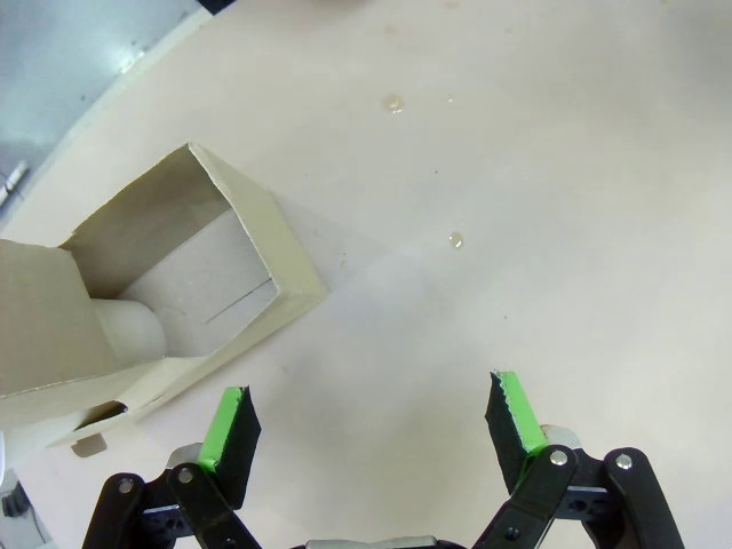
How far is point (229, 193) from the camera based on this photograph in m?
0.163

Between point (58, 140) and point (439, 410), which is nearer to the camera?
point (439, 410)

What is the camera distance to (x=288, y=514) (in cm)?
23.9

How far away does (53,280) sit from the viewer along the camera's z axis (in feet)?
0.495

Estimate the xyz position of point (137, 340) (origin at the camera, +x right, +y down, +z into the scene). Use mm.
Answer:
(-139, 36, 225)

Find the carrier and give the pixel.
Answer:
(287,257)

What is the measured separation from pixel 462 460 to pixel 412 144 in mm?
193

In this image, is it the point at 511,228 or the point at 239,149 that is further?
the point at 239,149

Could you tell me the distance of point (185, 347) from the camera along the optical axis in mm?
256

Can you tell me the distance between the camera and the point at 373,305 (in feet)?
0.790

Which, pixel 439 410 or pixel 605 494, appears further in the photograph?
pixel 439 410

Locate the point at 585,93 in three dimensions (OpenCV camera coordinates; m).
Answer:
(0.146, -0.125, 0.231)

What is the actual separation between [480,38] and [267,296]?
8.84 inches

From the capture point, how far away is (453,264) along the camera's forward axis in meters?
0.236

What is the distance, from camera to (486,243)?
0.234 meters

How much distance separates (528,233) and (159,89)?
0.953ft

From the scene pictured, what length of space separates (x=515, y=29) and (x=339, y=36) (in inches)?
4.91

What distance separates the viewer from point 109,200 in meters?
0.170
